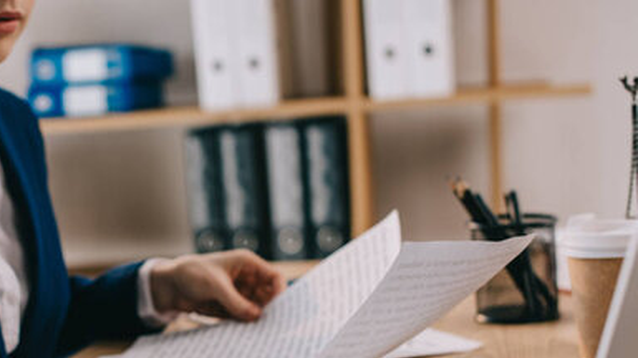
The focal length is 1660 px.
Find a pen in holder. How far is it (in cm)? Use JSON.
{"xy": [522, 270], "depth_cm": 170.4}
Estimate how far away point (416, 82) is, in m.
2.67
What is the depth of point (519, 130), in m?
2.97
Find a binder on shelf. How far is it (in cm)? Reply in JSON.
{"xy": [100, 63], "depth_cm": 285.5}
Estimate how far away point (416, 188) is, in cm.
309.1
